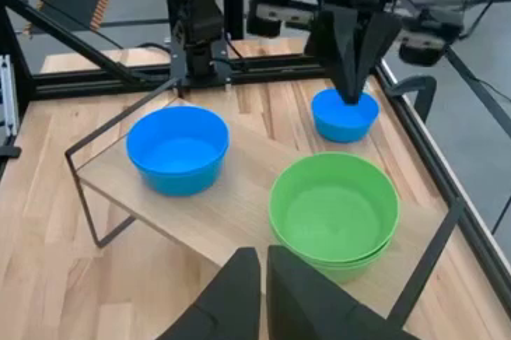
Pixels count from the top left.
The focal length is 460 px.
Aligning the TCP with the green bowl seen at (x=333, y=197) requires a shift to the right.
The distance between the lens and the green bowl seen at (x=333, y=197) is four hundred seventy-nine millimetres.
